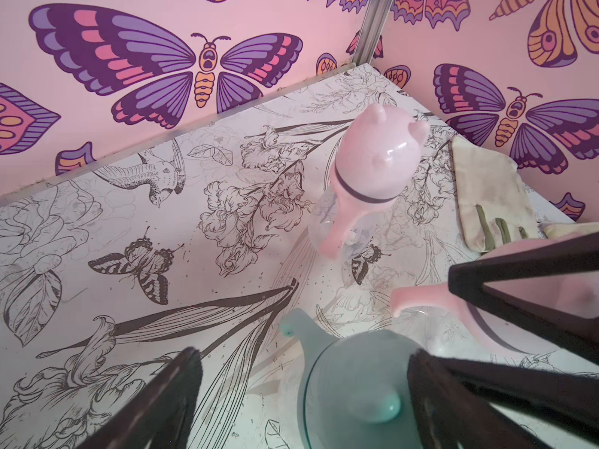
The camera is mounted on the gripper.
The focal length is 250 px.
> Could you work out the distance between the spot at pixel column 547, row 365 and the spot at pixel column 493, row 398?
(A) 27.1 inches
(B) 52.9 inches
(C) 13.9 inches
(C) 13.9 inches
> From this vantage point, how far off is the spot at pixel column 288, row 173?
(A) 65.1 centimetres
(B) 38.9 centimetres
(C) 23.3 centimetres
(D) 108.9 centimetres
(B) 38.9 centimetres
